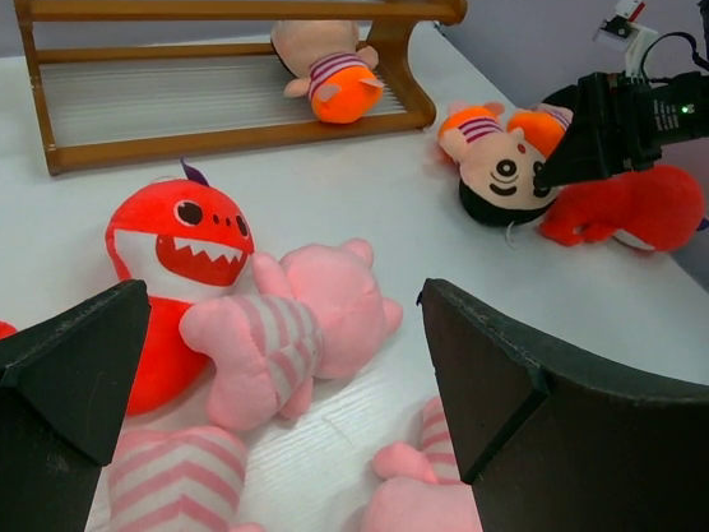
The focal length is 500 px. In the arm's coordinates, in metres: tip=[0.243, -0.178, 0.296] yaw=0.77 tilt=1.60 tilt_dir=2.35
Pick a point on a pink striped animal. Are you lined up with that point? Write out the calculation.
Pink striped animal: pixel (177, 481)
Where the gripper would land, going straight down: (214, 480)
Gap right in the picture ≈ -0.022 m
Gap up in the picture ≈ -0.002 m
Picture right, in the arm's axes = (cos(yaw), sin(yaw)) = (cos(0.77), sin(0.77)) = (0.718, 0.696)
Picture up, in the arm's axes = (-sin(yaw), cos(yaw)) = (-0.696, 0.718)
Move = gap right * picture right + gap up * picture up = -0.022 * (0.718, 0.696) + (-0.002) * (-0.696, 0.718) = (-0.014, -0.017) m
Target = tip + move = (0.243, -0.178) + (-0.014, -0.017) = (0.229, -0.195) m
Distance to move = sqrt((-0.014)^2 + (-0.017)^2) = 0.022 m
Lined up (within 0.02 m)? 0.022 >= 0.02, so no
